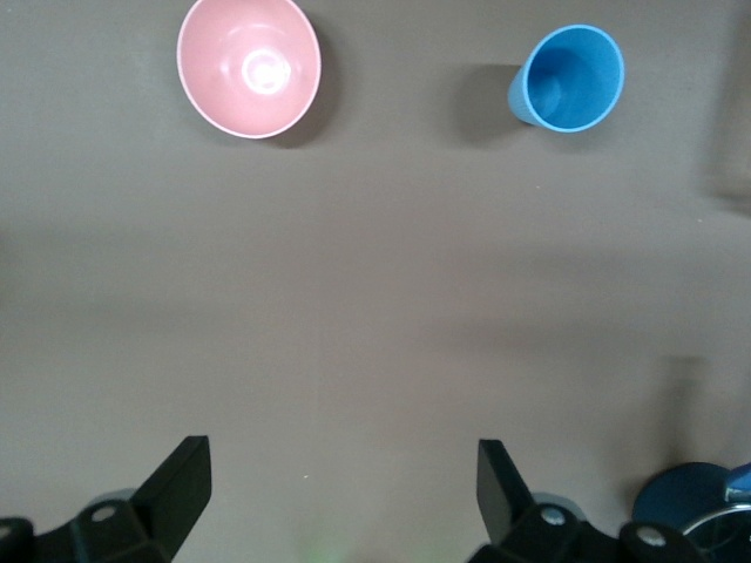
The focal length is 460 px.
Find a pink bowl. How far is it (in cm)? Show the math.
Pixel: (249, 53)
Opposite edges: (178, 69), (320, 69)
Size in the image = 320 - 178 = 142 px
Physical size ≈ 13.5 cm
Distance = focal length × physical size / size in the image = 460 × 13.5 / 142 = 43.7 cm
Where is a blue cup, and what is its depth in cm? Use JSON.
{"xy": [567, 87], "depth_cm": 45.5}
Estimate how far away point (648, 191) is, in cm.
49.9
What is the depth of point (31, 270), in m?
0.542
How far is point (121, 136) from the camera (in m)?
0.497
